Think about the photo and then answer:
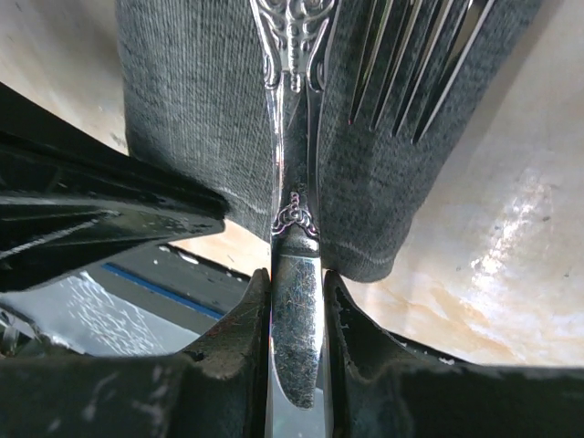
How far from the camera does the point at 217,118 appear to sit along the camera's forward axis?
10.5 centimetres

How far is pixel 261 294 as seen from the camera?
11.5 cm

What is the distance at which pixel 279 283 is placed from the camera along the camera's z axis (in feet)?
0.383

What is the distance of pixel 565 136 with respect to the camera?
93mm

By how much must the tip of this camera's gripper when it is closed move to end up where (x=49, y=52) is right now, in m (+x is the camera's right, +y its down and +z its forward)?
(-0.100, -0.087, 0.011)

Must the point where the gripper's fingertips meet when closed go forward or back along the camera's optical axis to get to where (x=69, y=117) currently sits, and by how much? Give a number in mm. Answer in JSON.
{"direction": "forward", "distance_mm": 40}

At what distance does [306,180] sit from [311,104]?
2.0 centimetres

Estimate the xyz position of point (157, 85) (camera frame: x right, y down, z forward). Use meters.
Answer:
(-0.034, -0.034, 0.102)

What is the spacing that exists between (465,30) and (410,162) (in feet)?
0.110

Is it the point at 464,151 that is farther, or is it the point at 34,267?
the point at 34,267

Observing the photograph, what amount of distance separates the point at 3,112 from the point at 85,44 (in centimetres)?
5.5

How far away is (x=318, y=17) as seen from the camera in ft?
0.259

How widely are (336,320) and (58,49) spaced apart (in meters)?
0.148

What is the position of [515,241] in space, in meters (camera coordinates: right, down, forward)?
(0.072, 0.007, 0.123)

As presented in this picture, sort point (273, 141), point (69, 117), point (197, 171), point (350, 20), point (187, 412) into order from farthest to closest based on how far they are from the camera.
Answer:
point (69, 117), point (197, 171), point (273, 141), point (350, 20), point (187, 412)

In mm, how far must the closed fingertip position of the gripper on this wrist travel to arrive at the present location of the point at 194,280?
138

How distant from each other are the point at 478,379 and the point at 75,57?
174 mm

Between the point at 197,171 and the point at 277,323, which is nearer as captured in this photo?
the point at 277,323

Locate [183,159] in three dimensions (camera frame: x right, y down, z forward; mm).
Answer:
(-33, -18, 122)

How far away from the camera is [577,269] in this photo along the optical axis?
4.72 inches

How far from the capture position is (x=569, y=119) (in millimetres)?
90

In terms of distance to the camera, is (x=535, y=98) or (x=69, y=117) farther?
(x=69, y=117)

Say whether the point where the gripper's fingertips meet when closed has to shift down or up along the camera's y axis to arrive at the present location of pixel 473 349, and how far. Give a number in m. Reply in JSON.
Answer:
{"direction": "down", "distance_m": 0.040}

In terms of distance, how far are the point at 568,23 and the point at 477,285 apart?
0.097m

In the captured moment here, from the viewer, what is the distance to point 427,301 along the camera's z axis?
0.555ft

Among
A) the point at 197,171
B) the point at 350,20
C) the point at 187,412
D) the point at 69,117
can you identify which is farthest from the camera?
the point at 69,117

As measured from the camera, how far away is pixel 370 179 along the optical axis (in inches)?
4.16
